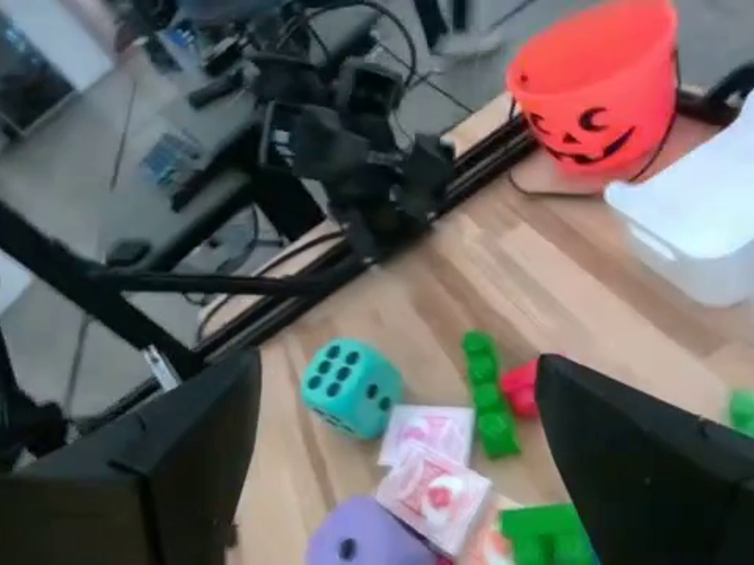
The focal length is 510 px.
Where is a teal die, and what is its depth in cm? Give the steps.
Location: (351, 385)
Edges: (312, 360), (390, 409)
Size in the image = √((390 − 312)² + (409 − 360)²) = 92 px
Real size ≈ 9.8 cm
Depth = focal length × real size / size in the image = 510 × 9.8 / 92 = 54.3 cm
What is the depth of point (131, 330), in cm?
67.8
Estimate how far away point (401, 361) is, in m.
0.601
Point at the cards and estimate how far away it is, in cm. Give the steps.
Location: (431, 470)
Edges: (391, 470), (477, 523)
Size in the image = √((477 − 391)² + (523 − 470)²) = 101 px
Real size ≈ 9.1 cm
Depth = focal length × real size / size in the image = 510 × 9.1 / 101 = 46.0 cm
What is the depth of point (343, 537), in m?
0.409
